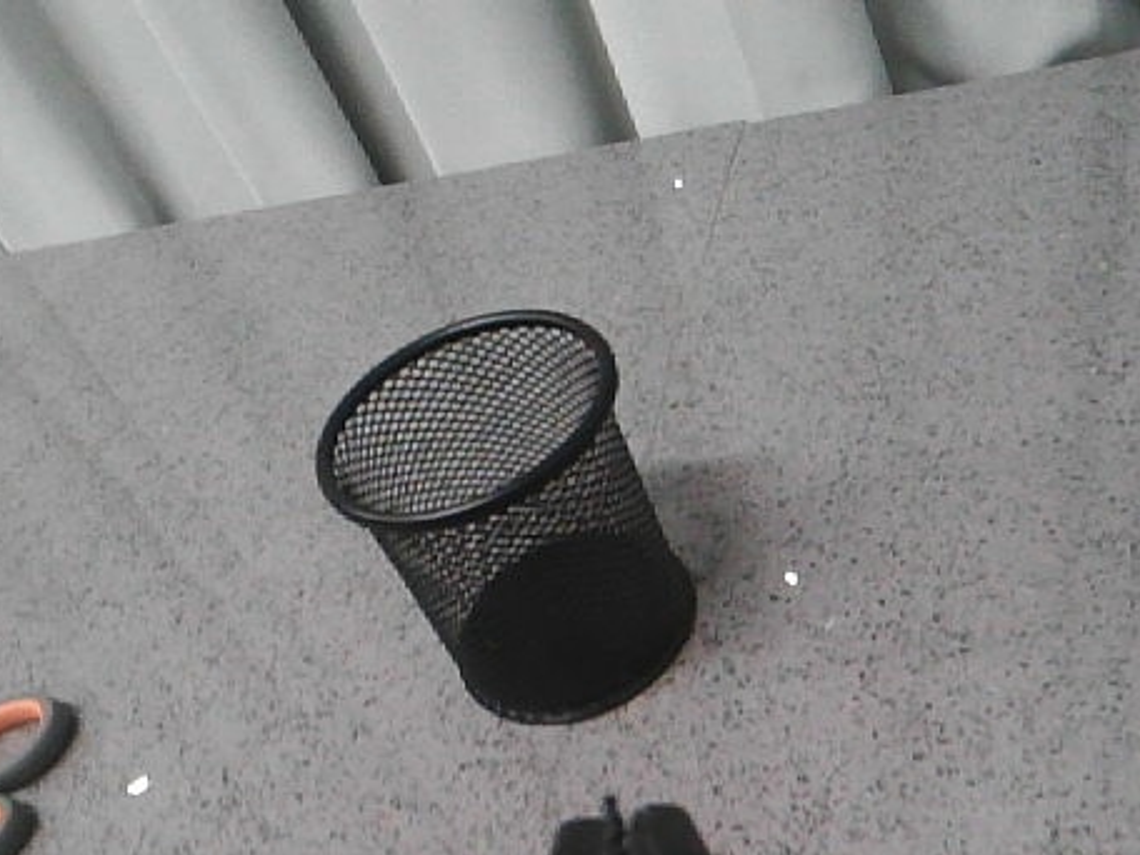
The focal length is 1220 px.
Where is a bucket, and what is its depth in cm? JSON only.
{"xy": [511, 513], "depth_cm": 31.5}
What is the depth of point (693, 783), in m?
0.348
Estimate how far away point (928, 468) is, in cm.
40.2
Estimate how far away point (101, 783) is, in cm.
42.4
